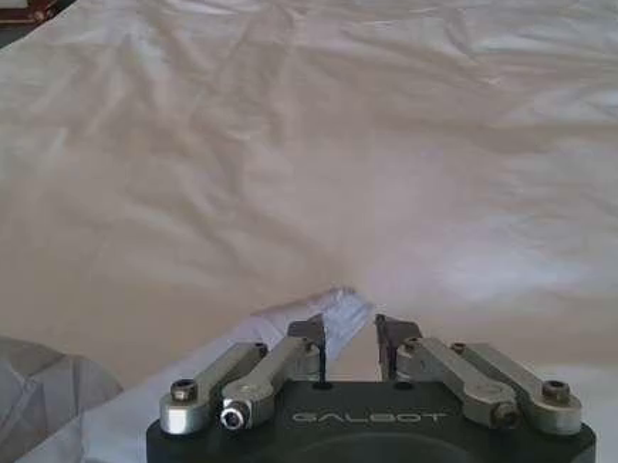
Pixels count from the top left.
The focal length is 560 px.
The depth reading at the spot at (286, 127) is 23.9 inches.
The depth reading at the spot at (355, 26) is 35.7 inches.
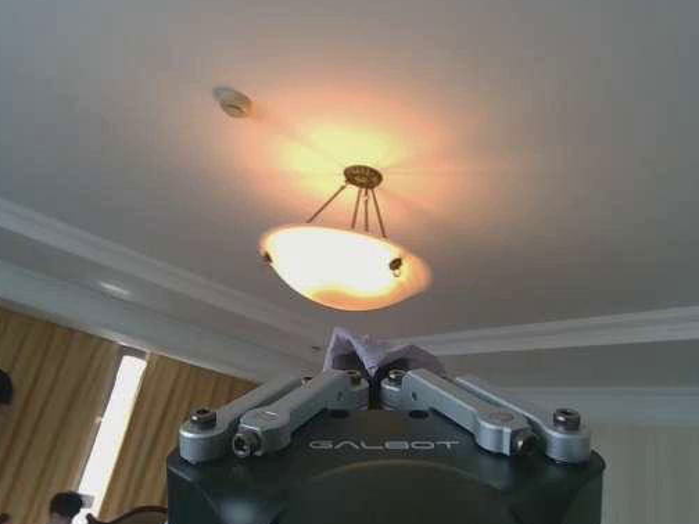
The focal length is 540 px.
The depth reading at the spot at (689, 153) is 59.7 inches.
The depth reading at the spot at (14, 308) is 148.6 inches.
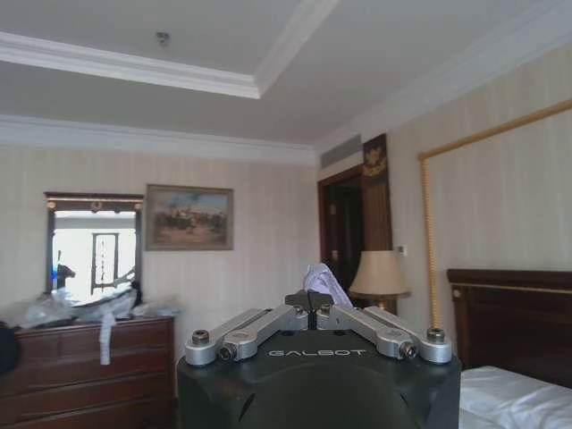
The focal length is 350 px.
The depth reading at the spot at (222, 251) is 135.3 inches.
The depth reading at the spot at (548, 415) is 53.8 inches.
